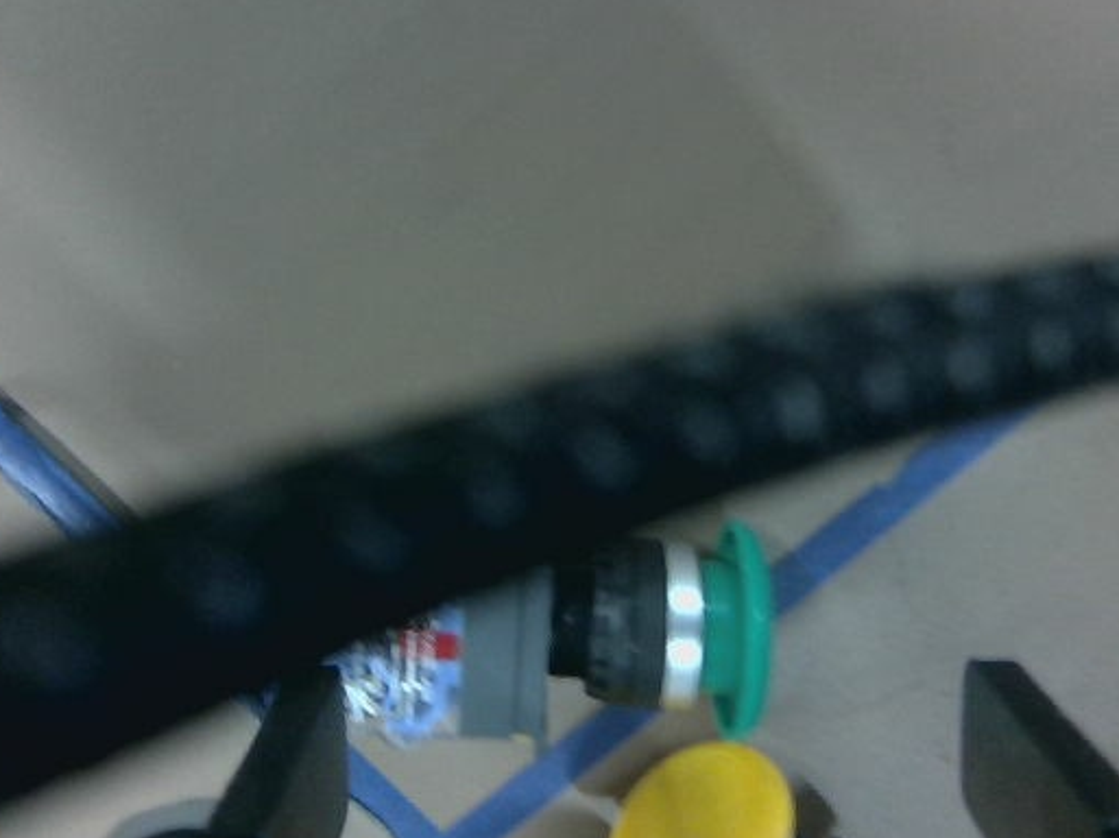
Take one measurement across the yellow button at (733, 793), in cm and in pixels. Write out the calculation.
Real size ≈ 3.3 cm
Edge pixels: (631, 793), (790, 793)
Apparent size = 790 − 631 = 159 px
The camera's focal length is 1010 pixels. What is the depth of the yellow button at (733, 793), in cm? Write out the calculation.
Distance from the camera = focal length × real size ÷ apparent size = 1010 × 3.3 ÷ 159 = 21.0 cm
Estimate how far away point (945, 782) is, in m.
0.22
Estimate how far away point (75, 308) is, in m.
0.19
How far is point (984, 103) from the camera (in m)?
0.20
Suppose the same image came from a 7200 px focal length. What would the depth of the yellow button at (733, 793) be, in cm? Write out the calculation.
Distance from the camera = focal length × real size ÷ apparent size = 7200 × 3.3 ÷ 159 = 149.4 cm
